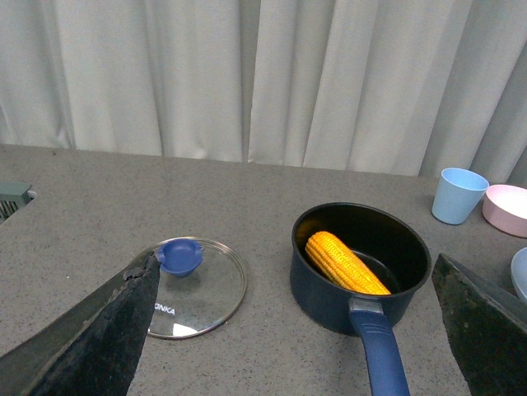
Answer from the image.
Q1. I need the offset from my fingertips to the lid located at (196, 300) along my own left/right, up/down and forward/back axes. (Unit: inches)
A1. Left by 3.7 inches, then down by 9.6 inches, then forward by 8.6 inches

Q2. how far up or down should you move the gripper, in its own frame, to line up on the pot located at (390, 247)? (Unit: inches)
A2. Down by 8.5 inches

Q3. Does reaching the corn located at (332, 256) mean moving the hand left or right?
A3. Right

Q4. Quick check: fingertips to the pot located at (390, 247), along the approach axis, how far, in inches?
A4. About 11.3 inches

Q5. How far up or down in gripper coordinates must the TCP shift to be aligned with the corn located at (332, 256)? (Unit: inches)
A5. Down by 7.9 inches

